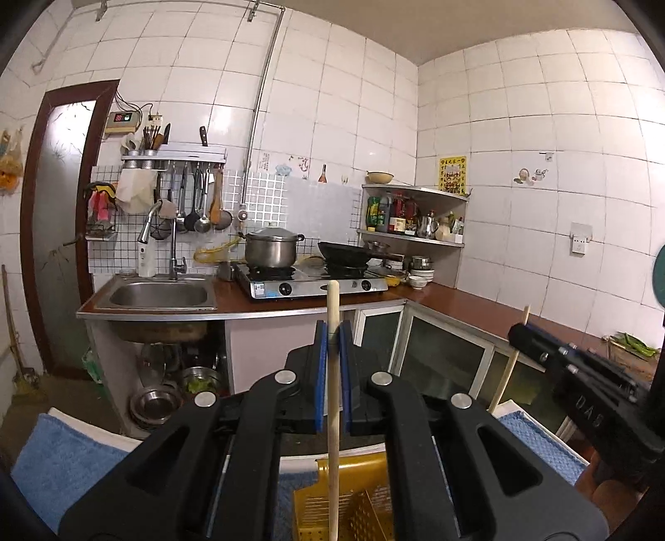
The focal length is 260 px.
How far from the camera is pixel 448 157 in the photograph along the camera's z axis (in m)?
1.686

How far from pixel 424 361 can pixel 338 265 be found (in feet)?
2.272

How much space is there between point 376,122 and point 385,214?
2.403 ft

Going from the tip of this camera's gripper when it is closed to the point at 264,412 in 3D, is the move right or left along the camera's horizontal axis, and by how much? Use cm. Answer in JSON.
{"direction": "left", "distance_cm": 1.8}

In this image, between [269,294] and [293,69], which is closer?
[269,294]

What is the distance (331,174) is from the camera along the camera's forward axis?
63.86 inches

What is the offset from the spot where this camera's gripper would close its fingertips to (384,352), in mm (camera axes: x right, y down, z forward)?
(290, 451, 1226)

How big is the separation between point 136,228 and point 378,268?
1489 millimetres

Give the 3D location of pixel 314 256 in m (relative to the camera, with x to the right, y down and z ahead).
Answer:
(-0.110, -0.052, 1.584)

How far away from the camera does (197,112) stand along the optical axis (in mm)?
1113

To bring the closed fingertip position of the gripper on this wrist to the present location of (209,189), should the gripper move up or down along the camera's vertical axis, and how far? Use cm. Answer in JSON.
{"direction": "up", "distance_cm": 43.7}

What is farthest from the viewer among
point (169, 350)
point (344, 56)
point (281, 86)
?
point (344, 56)

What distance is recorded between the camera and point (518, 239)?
1256 mm

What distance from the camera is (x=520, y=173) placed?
3.948 feet

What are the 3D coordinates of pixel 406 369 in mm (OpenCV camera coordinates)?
(423, 589, 1332)

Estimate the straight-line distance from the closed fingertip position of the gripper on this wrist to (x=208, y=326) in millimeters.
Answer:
1028

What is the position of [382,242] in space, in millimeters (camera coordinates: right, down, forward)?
(374, -173, 1899)

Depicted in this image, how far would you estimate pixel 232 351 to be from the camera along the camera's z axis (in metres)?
0.948

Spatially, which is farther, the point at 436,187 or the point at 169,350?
the point at 436,187

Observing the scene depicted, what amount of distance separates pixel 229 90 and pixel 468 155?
1.642 metres

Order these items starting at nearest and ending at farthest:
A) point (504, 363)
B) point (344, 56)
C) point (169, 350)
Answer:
1. point (504, 363)
2. point (169, 350)
3. point (344, 56)

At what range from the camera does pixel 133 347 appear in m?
1.109

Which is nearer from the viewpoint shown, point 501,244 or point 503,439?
point 503,439

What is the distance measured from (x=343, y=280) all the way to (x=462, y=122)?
1509mm

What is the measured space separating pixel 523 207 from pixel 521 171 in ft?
0.768

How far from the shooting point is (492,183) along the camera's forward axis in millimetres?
1394

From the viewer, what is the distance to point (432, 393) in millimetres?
1173
